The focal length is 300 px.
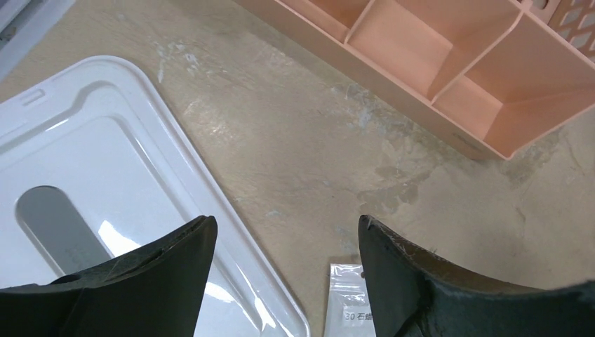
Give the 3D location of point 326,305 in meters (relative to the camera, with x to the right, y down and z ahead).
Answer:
(0.022, 0.119, 0.266)

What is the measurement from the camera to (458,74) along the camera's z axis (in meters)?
0.211

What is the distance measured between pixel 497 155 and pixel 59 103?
331 mm

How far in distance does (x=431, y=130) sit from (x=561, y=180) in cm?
15.5

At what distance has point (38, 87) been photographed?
8.26 inches

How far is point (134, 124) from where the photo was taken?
0.220 meters

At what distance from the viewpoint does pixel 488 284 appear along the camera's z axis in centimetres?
6.6

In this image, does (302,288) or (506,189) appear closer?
(302,288)

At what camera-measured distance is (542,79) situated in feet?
0.732

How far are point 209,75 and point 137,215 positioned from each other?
0.120 metres

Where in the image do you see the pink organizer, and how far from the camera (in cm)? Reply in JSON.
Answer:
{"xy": [449, 63], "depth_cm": 23.1}

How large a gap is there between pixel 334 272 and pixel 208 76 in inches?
7.52

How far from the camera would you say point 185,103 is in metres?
0.237

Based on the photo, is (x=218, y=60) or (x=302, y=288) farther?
(x=302, y=288)

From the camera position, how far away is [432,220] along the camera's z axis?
277mm

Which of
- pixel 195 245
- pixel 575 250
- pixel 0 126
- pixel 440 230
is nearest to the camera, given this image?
pixel 195 245

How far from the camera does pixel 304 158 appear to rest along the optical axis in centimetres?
25.4

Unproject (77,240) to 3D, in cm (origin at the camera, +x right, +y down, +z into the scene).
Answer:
(-16.3, 5.0, 21.6)
